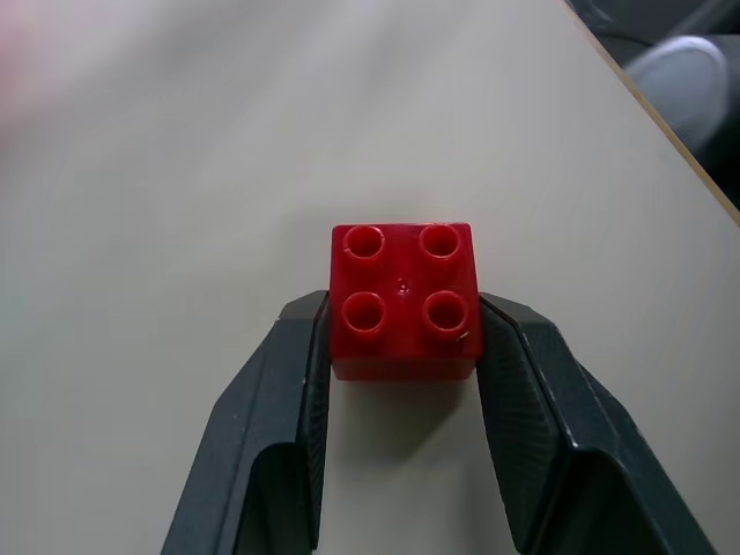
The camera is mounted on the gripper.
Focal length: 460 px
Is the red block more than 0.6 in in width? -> yes
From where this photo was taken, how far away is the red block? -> approximately 4 in
